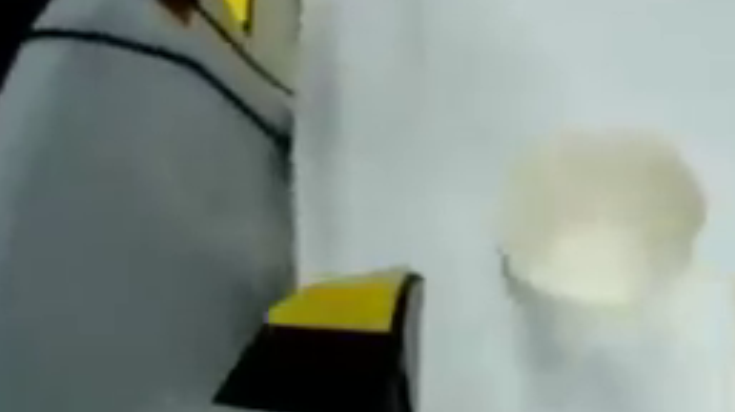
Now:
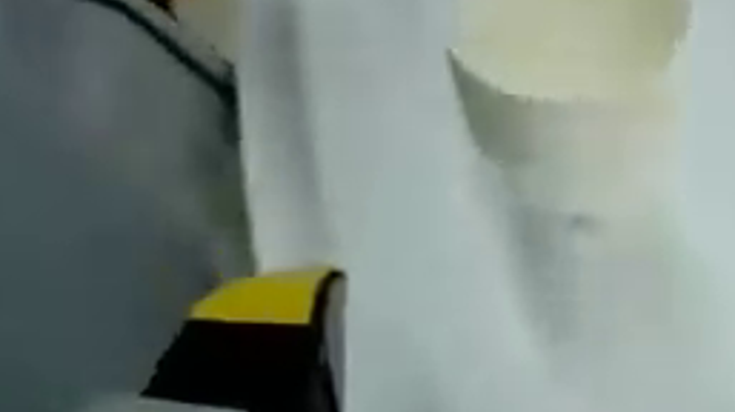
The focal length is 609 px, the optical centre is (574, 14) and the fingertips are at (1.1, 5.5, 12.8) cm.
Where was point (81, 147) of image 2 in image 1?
[143, 192]
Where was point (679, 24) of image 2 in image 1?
[698, 216]
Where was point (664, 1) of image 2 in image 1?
[684, 197]
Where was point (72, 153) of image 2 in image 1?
[140, 201]
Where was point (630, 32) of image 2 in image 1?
[652, 220]
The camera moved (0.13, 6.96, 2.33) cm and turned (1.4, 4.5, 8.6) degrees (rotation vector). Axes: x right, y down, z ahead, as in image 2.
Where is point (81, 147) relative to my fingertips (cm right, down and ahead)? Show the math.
In image 1: (143, 192)
Lens distortion: too large to triangulate
Depth by eye ≈ 19.6 cm
Right of the camera ≈ -21.5 cm
Down from the camera ≈ 5.8 cm
Offset = (right, down, depth) - fingertips = (-21.5, 5.8, 19.6) - (1.1, 5.5, 12.8) = (-22.6, 0.3, 6.8) cm
Would the fingertips close on that exact spot? no
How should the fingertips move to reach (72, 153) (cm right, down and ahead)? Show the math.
In image 1: (140, 201)
Lens distortion: too large to triangulate
Depth by eye ≈ 18.9 cm
Right of the camera ≈ -21.4 cm
Down from the camera ≈ 5.9 cm
Offset = (right, down, depth) - fingertips = (-21.4, 5.9, 18.9) - (1.1, 5.5, 12.8) = (-22.5, 0.4, 6.1) cm
Would the fingertips close on that exact spot? no
